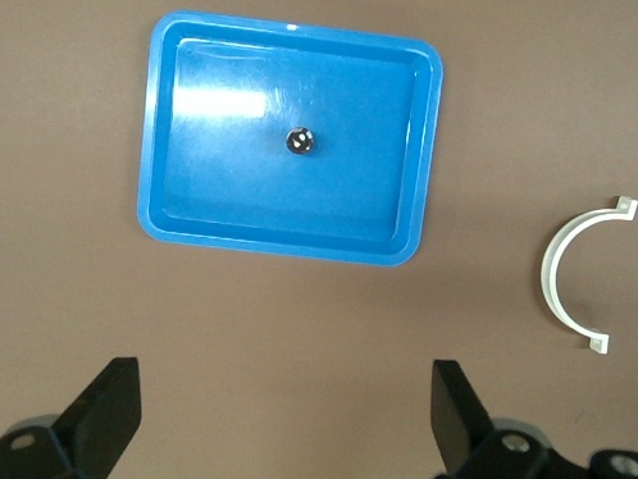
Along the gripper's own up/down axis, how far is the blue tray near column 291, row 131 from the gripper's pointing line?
10.4 centimeters up

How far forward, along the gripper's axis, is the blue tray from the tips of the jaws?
40.0 centimeters

